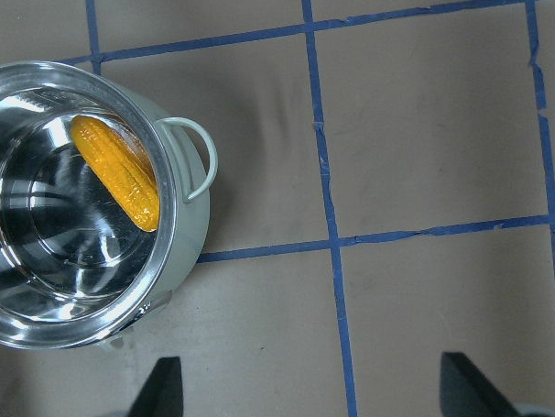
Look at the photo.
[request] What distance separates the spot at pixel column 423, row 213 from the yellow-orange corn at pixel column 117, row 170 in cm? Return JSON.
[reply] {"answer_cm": 32.0}
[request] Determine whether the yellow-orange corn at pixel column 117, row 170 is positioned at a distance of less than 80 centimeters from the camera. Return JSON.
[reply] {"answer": true}
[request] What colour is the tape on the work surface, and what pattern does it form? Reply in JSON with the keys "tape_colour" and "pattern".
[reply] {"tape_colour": "blue", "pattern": "grid"}
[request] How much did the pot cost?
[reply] I can't tell the pot's price from the photo.
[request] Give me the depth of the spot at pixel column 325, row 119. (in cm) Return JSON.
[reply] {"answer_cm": 46.5}
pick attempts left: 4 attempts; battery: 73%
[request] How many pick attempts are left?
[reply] There are 4 pick attempts left.
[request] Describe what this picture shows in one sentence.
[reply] A shiny metal pot with a pale handle holds a yellow-orange ear of corn on a brownish-grey surface marked with a grid of blue tape.
